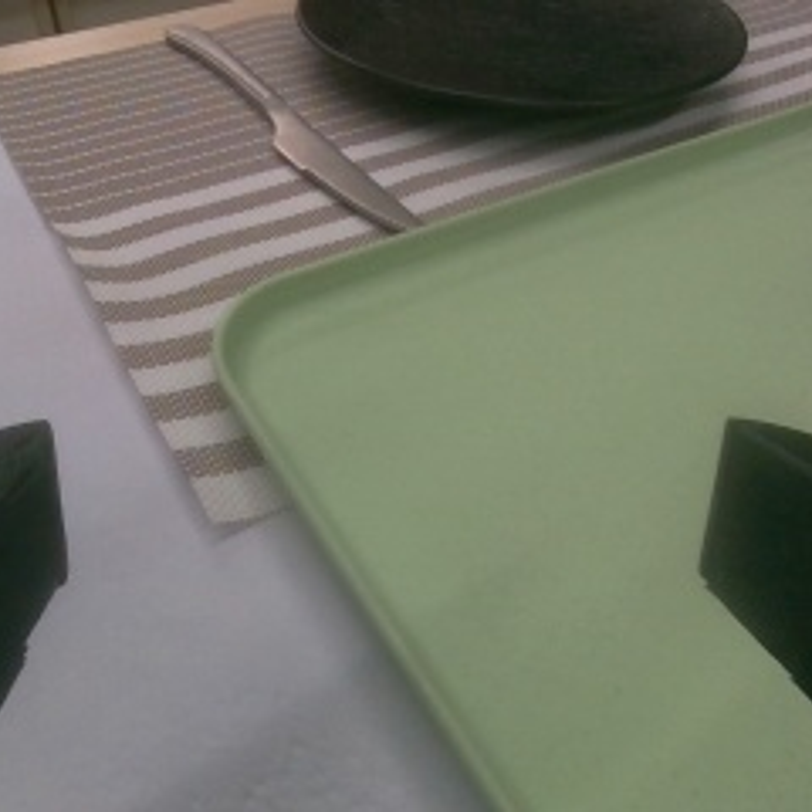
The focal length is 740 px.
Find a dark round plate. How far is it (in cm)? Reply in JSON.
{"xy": [566, 55], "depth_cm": 34.6}
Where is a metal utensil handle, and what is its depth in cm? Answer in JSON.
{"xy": [187, 38], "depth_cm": 37.9}
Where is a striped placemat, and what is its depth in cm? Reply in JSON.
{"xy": [184, 214], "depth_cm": 27.0}
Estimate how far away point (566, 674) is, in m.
0.153
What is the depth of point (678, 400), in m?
0.203
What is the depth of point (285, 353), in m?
0.215
